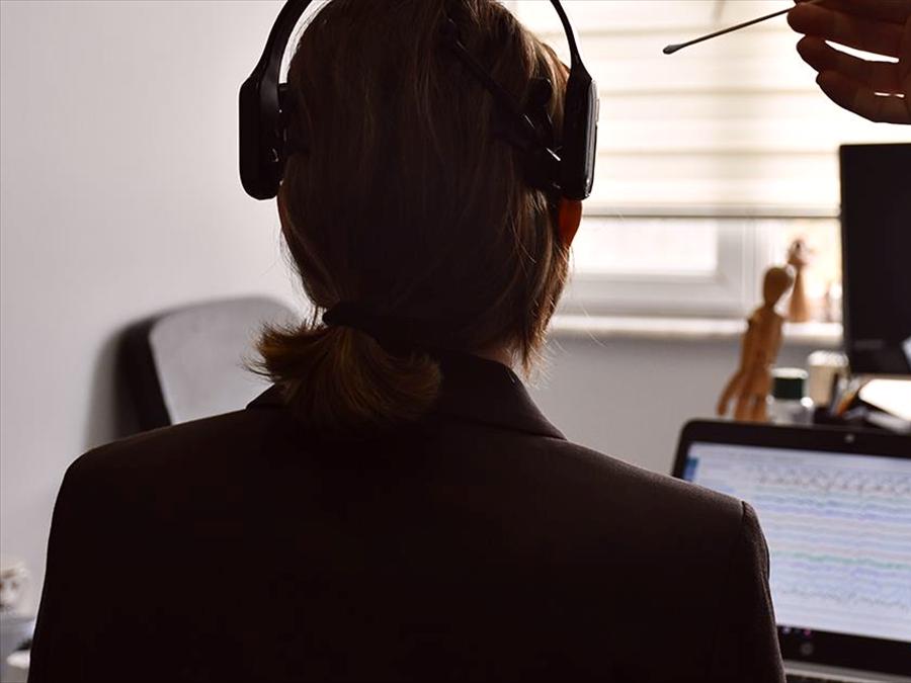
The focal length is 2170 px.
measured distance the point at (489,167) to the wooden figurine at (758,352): 1.2 metres
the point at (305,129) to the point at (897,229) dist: 1.6 metres
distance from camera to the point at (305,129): 1.8 metres
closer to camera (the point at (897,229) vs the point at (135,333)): the point at (135,333)
